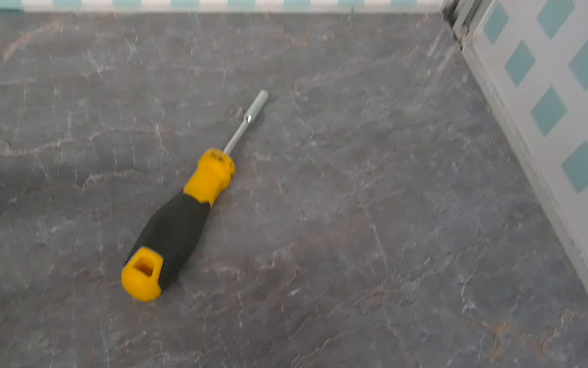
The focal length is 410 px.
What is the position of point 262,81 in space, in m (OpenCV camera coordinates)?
(-0.031, -0.083, 0.375)

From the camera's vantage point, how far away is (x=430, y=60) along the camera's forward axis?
1.404 ft

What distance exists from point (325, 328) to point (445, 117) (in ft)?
0.71

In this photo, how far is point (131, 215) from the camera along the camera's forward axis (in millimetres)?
274

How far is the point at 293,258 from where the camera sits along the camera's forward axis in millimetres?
276

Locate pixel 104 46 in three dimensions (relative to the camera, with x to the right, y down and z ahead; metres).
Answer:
(-0.176, -0.117, 0.370)

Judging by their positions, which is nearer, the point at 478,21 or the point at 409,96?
the point at 409,96

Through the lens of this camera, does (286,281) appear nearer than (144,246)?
No

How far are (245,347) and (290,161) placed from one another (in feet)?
0.47

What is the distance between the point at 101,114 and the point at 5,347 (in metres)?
0.18

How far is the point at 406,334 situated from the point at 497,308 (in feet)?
0.22

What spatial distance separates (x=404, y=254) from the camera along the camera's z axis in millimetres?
294

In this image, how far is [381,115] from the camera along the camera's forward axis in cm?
37.3

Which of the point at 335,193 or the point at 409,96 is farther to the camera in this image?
the point at 409,96

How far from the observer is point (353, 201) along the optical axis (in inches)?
12.35

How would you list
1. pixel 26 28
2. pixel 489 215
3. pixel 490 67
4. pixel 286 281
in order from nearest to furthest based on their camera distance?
pixel 286 281, pixel 489 215, pixel 26 28, pixel 490 67

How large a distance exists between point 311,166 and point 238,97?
89 mm

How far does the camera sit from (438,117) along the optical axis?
383 mm

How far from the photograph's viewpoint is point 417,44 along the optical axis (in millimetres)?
441

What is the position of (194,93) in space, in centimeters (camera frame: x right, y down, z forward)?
(-8.8, -7.1, 35.2)

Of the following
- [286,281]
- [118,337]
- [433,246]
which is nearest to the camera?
[118,337]

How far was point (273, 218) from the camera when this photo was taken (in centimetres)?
29.3

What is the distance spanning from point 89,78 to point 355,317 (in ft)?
0.93
